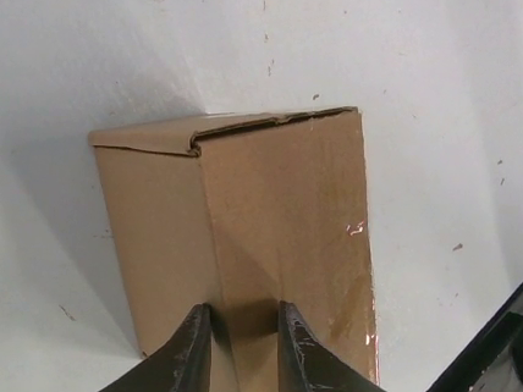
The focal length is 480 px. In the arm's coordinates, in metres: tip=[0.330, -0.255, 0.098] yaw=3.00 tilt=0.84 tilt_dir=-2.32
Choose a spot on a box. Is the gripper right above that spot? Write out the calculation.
Box: at (237, 211)
Spot straight below the gripper: (242, 303)
Offset right in the image: about -0.006 m
Offset up in the image: about 0.030 m
Image right, in the arm's axes = (cos(yaw), sin(yaw)) = (cos(3.00), sin(3.00)) = (-0.990, 0.141)
Image up, in the arm's axes = (-sin(yaw), cos(yaw)) = (-0.141, -0.990)
Move = offset right * image right + offset up * image up = -0.006 * (-0.990, 0.141) + 0.030 * (-0.141, -0.990) = (0.002, -0.031) m
Goal = tip + move = (0.330, -0.255) + (0.002, -0.031) = (0.332, -0.286) m
Distance to move = sqrt(0.002^2 + (-0.031)^2) = 0.031 m
Lined up (within 0.02 m)? 0.031 >= 0.02, so no
